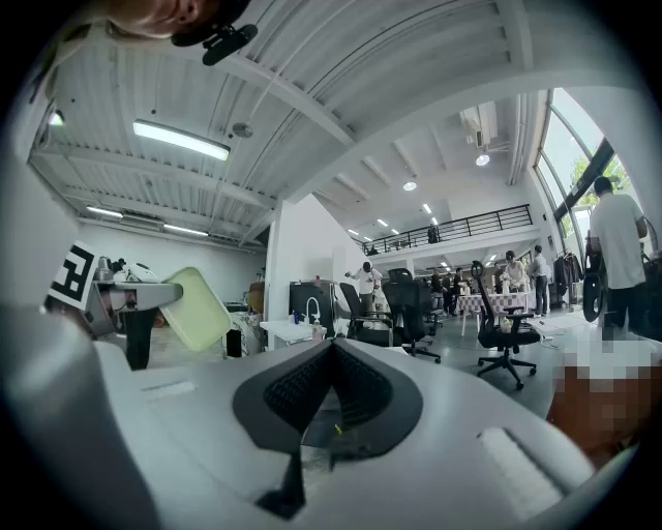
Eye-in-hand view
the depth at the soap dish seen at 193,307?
Around 18.9 cm.

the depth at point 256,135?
Around 138.1 cm.

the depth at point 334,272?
Around 317.8 cm.

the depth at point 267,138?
Around 144.9 cm.

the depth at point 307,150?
Around 168.6 cm.

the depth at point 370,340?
Around 126.9 cm.

